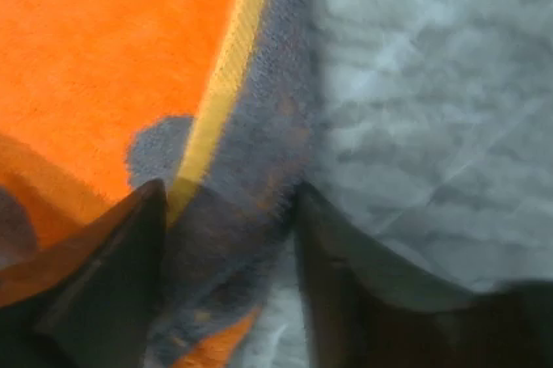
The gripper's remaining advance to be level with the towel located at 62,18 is 3.9 centimetres.
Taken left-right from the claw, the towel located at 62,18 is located 4.9 centimetres left.
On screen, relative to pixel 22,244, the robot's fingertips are higher.
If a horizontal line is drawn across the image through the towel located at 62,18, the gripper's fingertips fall below it.
